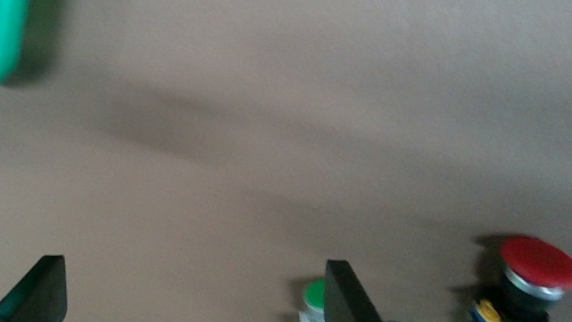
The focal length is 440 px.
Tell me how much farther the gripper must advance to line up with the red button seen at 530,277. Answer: 8.0 centimetres.
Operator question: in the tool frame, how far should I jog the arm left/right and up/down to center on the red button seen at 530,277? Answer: To line the gripper up with the red button seen at 530,277 in its own frame, it should move 18.3 centimetres to the right and 3.4 centimetres down.
